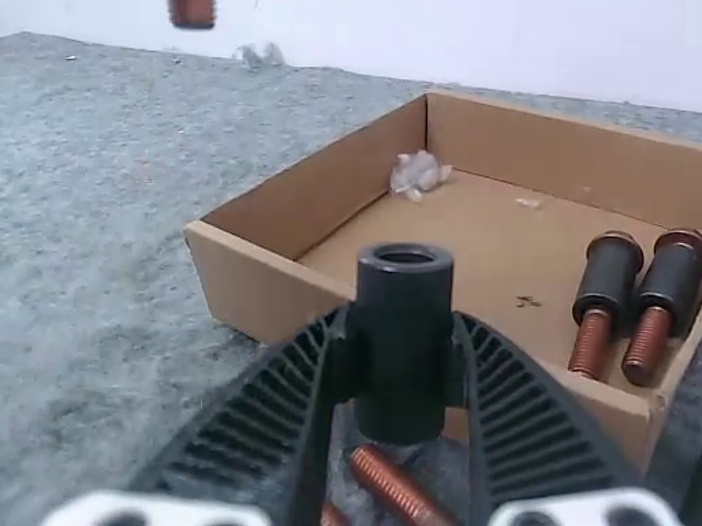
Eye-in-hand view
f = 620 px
Tell me if the sleeve located at column 403, row 327 would slide into a 3cm opening without touching the sides. Return JSON. -> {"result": true}
Work out how long the sleeve located at column 403, row 327 is. I need it in cm. A rough figure will do. Return JSON. -> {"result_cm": 4}
